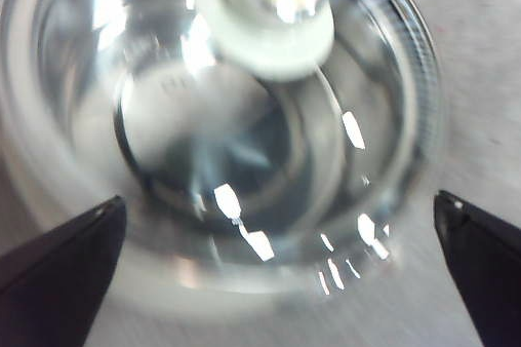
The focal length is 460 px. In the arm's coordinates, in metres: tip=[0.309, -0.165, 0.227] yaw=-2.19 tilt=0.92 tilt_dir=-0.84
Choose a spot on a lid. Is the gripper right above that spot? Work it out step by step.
Lid: at (310, 116)
Where the gripper would land: (229, 271)
Error right in the image ≈ 0.075 m
Error up in the image ≈ 0.142 m
Image right, in the arm's axes = (cos(yaw), sin(yaw)) = (cos(-2.19), sin(-2.19)) = (-0.580, -0.814)
Image up, in the arm's axes = (-sin(yaw), cos(yaw)) = (0.814, -0.580)
Move = error right × image right + error up × image up = 0.075 × (-0.580, -0.814) + 0.142 × (0.814, -0.580) = (0.072, -0.143) m
Target = tip + move = (0.309, -0.165) + (0.072, -0.143) = (0.381, -0.308) m
Distance to move = √(0.072² + (-0.143)²) = 0.160 m
Lined up (within 0.02 m)? 0.160 ≥ 0.02, so no
